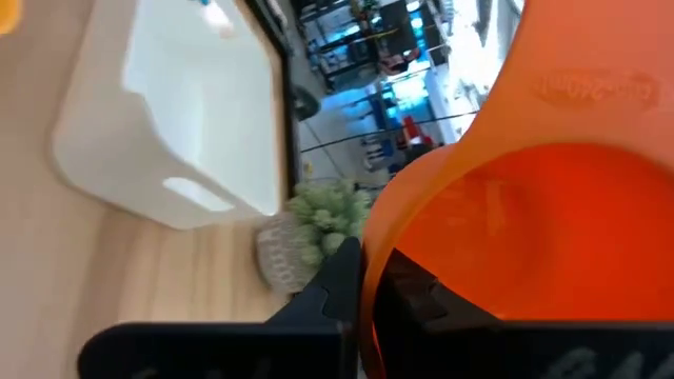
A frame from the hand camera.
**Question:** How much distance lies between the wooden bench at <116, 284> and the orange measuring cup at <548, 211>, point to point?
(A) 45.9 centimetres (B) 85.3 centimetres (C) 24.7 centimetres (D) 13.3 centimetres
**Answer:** (C)

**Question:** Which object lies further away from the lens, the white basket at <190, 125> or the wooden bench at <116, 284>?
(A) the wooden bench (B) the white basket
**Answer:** (B)

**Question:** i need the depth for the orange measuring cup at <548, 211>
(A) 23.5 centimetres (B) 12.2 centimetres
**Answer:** (B)

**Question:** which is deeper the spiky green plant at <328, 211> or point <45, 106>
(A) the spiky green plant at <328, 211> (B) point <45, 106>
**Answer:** (A)

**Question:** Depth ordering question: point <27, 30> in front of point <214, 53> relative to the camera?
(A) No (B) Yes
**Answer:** (B)

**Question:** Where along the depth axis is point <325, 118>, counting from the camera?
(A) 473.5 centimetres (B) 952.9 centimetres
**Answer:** (A)

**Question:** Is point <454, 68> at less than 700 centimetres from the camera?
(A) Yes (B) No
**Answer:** (A)

